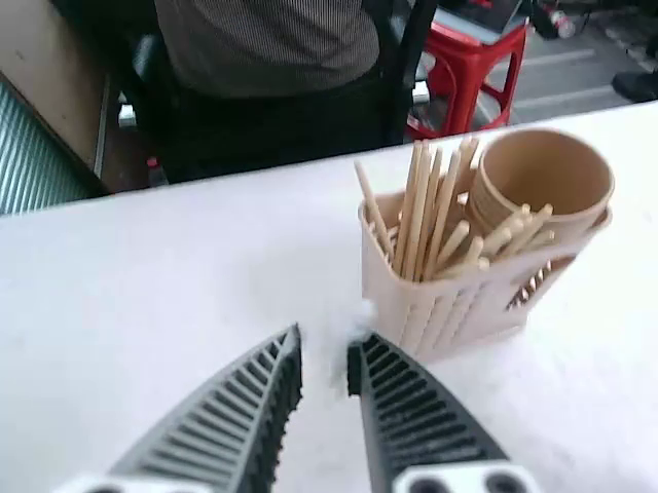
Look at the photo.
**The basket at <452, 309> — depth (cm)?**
31.3 centimetres

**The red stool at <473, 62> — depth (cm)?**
115.8 centimetres

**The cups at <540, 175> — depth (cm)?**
33.0 centimetres

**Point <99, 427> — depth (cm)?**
35.1 centimetres

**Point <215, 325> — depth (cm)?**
39.0 centimetres

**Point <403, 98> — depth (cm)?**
74.8 centimetres

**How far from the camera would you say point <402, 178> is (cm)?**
54.2 centimetres

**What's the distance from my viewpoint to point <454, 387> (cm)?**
36.1 centimetres

